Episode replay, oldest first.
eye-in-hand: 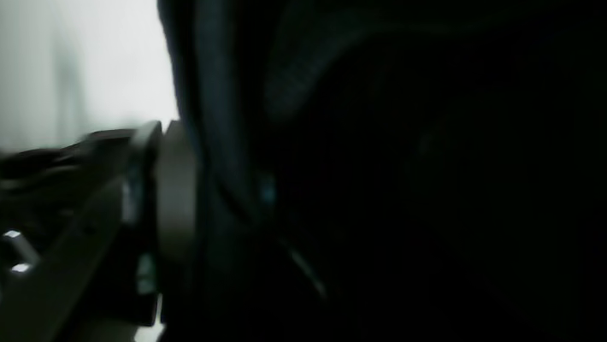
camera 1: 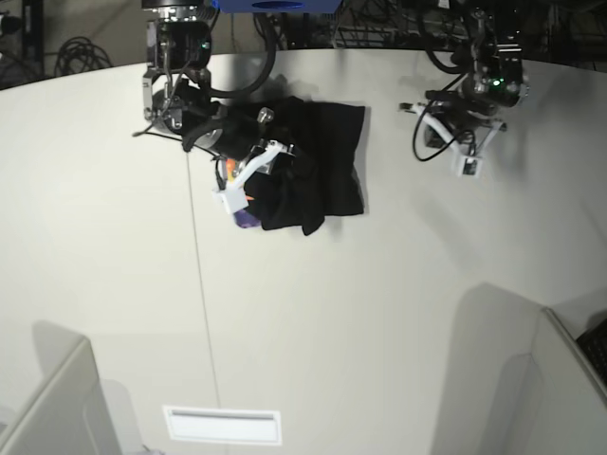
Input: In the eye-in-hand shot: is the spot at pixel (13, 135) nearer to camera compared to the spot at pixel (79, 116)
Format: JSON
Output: {"value": false}
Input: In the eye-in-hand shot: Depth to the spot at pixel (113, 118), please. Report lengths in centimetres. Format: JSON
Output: {"value_cm": 29.5}
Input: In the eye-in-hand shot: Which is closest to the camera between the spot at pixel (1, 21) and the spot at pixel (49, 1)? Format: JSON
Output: {"value": "spot at pixel (49, 1)"}
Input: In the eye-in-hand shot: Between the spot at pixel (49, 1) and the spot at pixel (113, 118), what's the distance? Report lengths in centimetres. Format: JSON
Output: {"value_cm": 15.4}
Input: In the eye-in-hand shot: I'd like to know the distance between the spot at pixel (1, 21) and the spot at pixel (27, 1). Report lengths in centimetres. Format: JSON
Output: {"value_cm": 9.2}
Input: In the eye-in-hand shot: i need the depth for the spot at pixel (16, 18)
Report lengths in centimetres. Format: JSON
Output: {"value_cm": 42.8}
